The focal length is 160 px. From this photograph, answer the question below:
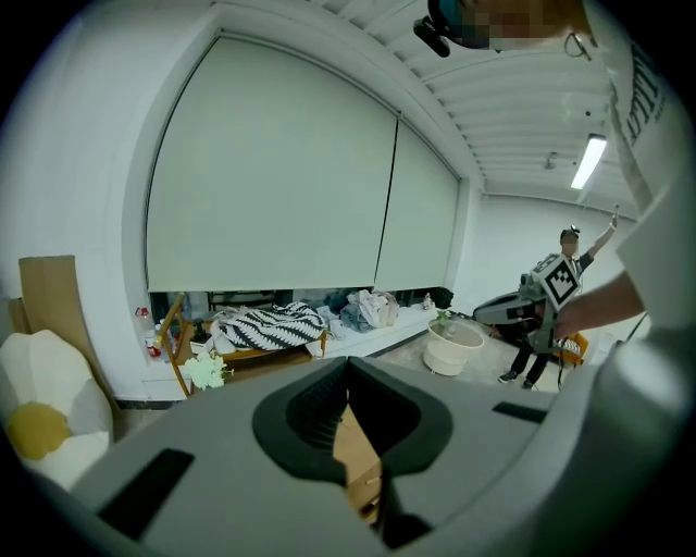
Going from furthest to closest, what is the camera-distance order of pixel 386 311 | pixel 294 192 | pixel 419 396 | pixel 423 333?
pixel 423 333
pixel 386 311
pixel 294 192
pixel 419 396

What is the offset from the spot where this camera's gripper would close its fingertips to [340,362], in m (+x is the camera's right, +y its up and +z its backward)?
(-0.014, 0.000, 0.010)

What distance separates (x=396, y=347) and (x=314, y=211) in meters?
1.733

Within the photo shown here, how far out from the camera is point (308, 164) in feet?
3.196

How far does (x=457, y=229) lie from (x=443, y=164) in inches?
44.17

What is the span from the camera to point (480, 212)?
289.4 cm

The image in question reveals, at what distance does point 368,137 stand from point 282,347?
1.674 m

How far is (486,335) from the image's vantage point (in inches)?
96.74

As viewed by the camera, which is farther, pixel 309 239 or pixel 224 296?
pixel 224 296

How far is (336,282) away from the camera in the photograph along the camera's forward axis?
1361 millimetres

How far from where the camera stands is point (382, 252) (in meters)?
1.608

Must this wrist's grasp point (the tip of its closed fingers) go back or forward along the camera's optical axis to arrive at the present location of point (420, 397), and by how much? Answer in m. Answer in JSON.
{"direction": "back", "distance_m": 0.051}

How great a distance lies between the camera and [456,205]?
8.197 feet

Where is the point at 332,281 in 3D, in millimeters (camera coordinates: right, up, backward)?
(-142, -7, -1331)

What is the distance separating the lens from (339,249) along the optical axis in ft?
4.271

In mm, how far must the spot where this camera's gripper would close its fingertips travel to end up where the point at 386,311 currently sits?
1488

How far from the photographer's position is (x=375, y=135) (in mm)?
1204

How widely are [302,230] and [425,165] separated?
5.940 feet

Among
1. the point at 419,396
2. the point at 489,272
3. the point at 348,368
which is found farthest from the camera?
the point at 489,272

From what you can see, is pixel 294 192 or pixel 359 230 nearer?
pixel 294 192

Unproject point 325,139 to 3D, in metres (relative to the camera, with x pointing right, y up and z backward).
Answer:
(-0.175, 1.029, -0.981)

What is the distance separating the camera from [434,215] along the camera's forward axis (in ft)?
6.817

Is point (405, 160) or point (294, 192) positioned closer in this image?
point (294, 192)

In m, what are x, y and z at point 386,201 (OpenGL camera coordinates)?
(0.355, 0.758, -1.477)

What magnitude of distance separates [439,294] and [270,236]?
254.0 centimetres

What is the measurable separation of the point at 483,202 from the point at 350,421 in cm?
439.2

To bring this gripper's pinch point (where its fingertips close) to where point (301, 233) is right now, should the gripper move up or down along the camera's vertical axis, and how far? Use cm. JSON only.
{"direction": "up", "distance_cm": 37.7}
